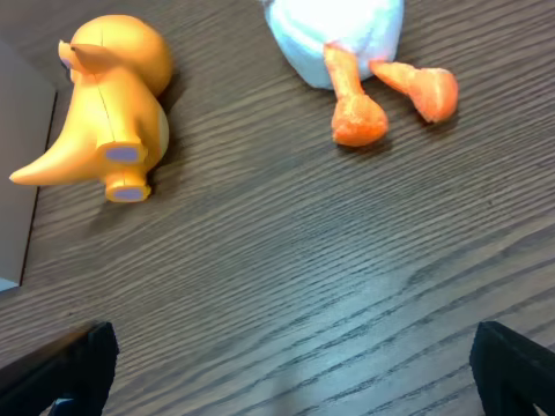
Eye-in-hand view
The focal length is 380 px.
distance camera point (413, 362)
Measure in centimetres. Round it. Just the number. 16
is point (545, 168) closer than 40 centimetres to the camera yes
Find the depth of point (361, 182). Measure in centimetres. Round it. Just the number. 21
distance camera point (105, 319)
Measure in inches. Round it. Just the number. 9
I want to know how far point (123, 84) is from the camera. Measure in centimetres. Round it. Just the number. 23
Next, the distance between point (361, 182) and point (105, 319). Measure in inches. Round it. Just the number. 7
